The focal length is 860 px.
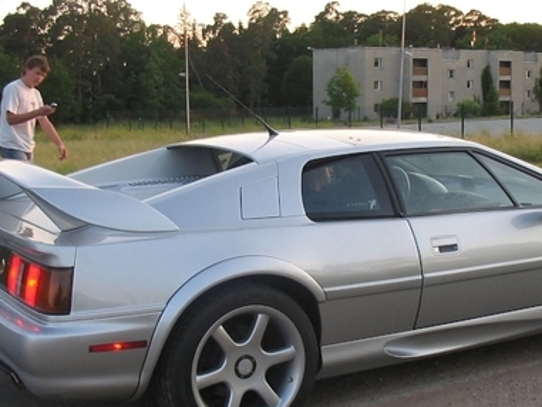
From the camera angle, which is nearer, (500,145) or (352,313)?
(352,313)

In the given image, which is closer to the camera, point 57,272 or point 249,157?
point 57,272

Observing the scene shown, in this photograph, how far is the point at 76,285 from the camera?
3.57m

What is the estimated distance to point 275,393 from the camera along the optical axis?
396 centimetres

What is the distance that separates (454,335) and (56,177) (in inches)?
84.8

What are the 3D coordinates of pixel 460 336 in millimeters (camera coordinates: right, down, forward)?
(989, 696, 4486)

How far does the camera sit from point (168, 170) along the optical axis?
5.13 metres

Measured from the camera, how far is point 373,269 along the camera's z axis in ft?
13.5

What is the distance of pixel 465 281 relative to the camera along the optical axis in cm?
440

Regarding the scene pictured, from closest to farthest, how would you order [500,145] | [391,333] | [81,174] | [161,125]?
[391,333]
[81,174]
[500,145]
[161,125]

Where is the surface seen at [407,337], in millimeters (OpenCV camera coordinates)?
(685, 675, 4318)

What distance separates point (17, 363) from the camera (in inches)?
145

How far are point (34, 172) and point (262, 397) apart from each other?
1.52m

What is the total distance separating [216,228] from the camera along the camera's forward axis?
392 centimetres

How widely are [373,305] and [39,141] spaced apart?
35.9m

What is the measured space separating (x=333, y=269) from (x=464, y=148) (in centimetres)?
131

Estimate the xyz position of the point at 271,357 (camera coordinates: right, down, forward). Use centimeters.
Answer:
(0, 70, 392)

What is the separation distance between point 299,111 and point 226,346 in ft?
242

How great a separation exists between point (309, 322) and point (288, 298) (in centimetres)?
16

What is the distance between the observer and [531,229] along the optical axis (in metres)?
4.65

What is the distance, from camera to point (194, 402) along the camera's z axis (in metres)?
3.74

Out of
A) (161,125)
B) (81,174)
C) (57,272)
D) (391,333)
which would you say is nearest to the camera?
(57,272)

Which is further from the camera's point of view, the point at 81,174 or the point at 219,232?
the point at 81,174
